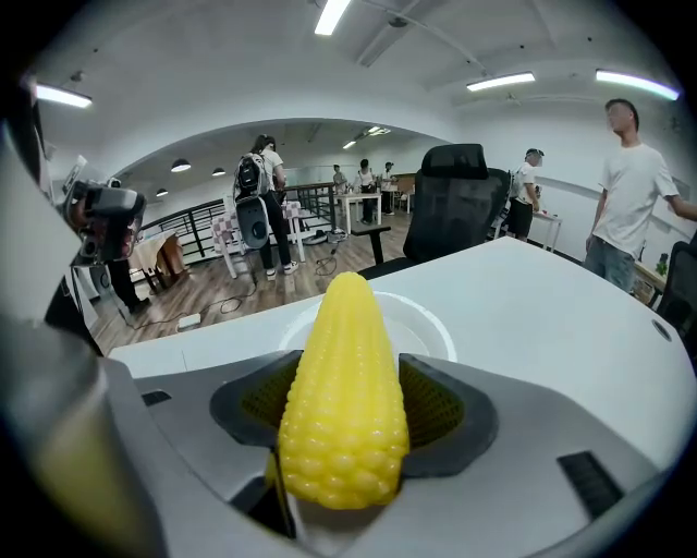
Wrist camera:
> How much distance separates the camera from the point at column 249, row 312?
132.1 cm
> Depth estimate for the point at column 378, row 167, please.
545.2 cm
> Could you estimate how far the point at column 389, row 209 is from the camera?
500.3 cm
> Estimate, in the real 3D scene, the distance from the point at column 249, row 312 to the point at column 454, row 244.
161.1 cm
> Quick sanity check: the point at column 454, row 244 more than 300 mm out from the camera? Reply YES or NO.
YES
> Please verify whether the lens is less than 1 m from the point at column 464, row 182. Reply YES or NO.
YES
